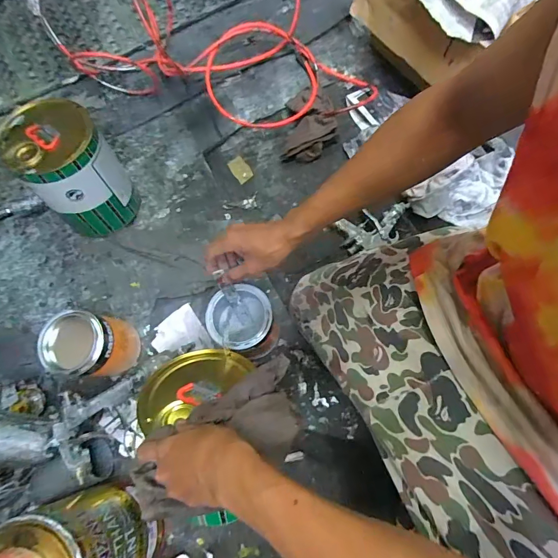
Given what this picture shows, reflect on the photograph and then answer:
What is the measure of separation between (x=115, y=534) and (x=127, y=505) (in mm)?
56

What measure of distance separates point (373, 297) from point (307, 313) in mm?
121

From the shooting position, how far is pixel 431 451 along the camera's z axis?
1.166ft

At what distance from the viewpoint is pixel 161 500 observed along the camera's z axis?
44.2 cm

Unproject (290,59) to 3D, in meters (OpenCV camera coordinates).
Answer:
(0.030, -0.537, 0.935)

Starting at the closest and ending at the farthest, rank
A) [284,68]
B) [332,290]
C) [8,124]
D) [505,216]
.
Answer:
[505,216] < [332,290] < [8,124] < [284,68]

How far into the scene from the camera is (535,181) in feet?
0.935

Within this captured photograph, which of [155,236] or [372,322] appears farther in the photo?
[155,236]

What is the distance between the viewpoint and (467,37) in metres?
0.621

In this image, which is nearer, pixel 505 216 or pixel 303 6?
pixel 505 216

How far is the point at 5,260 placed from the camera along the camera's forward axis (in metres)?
0.837

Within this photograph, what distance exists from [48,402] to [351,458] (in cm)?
58.3

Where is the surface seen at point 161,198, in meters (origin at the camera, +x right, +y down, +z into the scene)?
(-0.263, -0.179, 0.856)

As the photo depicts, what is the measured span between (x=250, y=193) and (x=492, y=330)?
1.907ft

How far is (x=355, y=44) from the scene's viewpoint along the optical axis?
36.96 inches

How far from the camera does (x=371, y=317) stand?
518 mm

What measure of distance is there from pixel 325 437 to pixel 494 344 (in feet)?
1.217

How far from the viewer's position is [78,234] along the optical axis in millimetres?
827

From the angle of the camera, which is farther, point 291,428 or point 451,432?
point 291,428

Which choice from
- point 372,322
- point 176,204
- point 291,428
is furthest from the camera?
point 176,204

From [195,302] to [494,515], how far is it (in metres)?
0.596

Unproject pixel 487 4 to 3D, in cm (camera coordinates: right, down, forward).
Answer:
(32.9, -43.2, 59.1)

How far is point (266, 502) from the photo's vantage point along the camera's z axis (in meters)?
0.279
